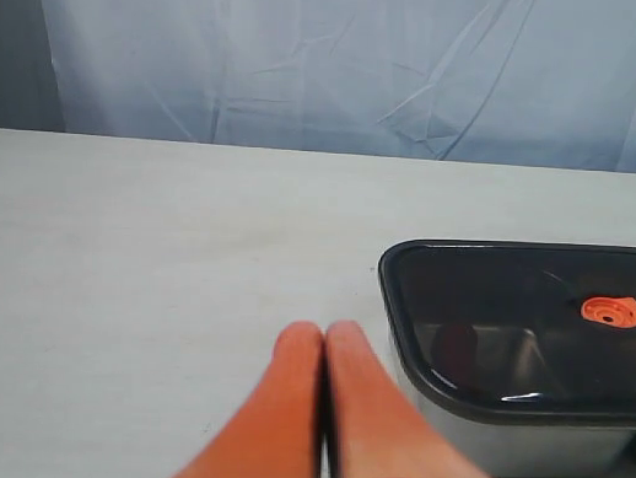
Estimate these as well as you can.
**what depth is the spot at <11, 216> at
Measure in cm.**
About 52.6 cm.

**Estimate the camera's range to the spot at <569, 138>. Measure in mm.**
I'd estimate 742 mm.

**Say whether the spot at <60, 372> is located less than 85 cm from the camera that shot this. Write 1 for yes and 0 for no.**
1

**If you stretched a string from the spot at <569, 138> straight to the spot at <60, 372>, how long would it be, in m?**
Best guess: 0.626 m.

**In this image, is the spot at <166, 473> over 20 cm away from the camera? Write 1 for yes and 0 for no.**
1

